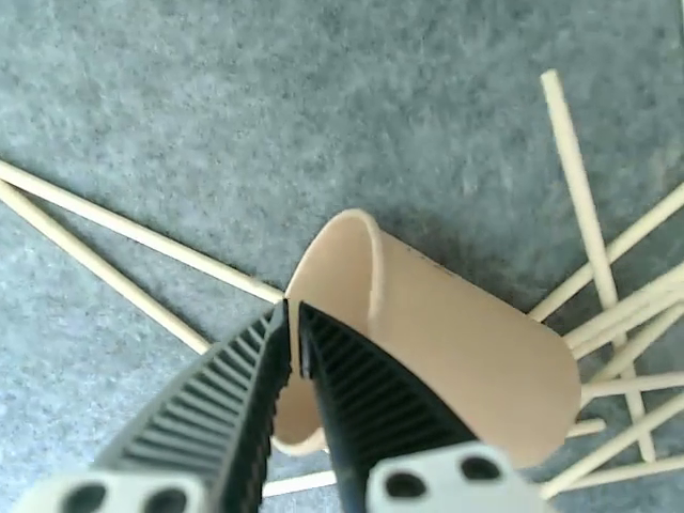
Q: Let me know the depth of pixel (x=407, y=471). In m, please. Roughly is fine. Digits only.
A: 0.08
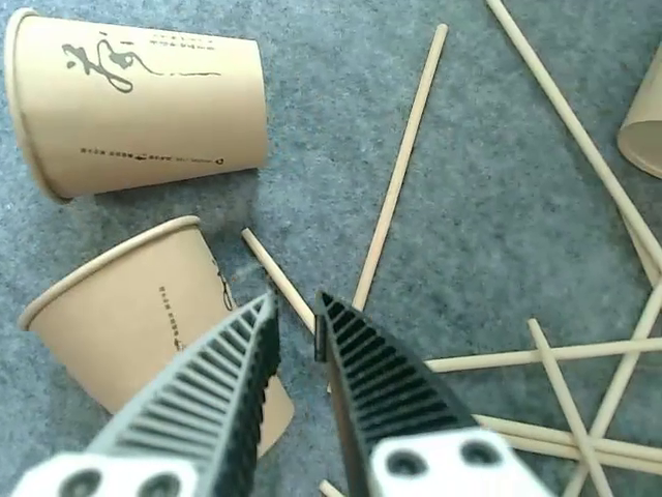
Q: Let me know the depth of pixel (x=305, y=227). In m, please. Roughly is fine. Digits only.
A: 0.21
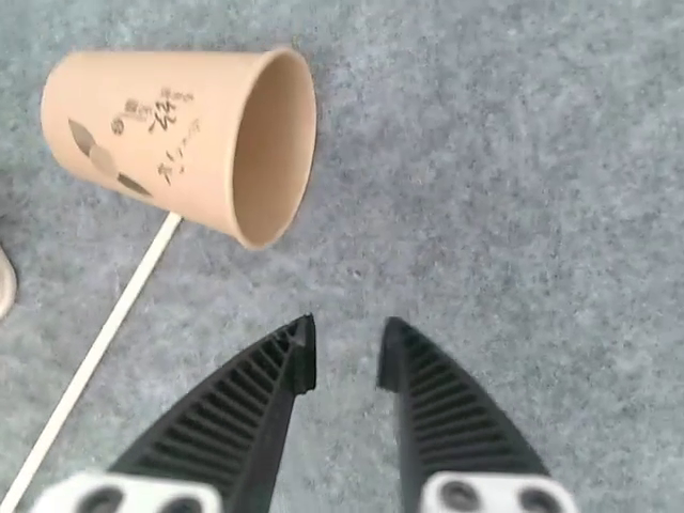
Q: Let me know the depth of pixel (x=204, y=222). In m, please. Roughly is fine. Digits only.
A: 0.17
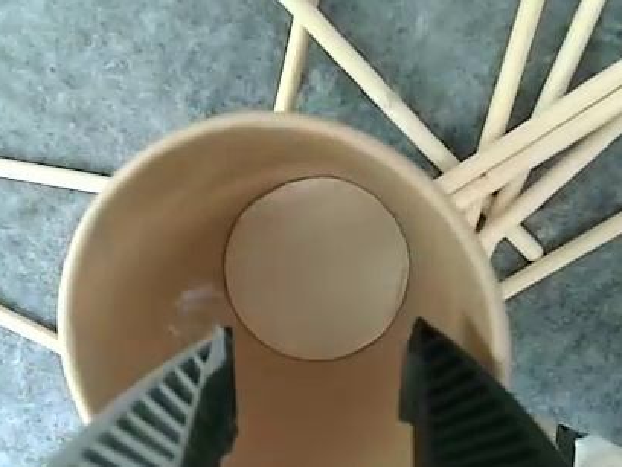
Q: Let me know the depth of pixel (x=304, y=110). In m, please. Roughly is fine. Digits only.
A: 0.19
